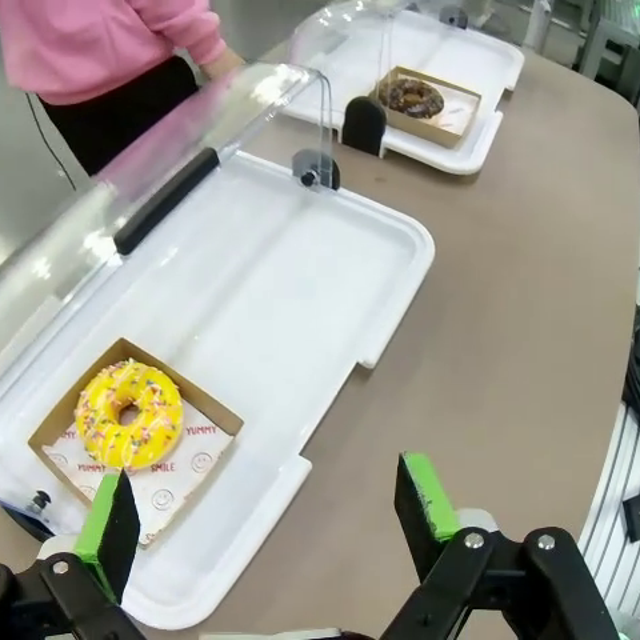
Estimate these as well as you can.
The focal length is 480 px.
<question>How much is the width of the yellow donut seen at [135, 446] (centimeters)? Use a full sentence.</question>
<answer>The yellow donut seen at [135, 446] is approximately 9.3 cm in width.</answer>
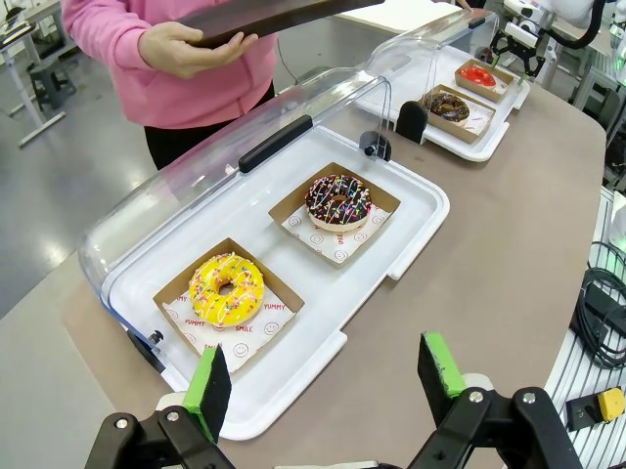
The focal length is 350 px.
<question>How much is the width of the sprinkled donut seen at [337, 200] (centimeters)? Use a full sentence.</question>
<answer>The sprinkled donut seen at [337, 200] is approximately 9.1 cm in width.</answer>
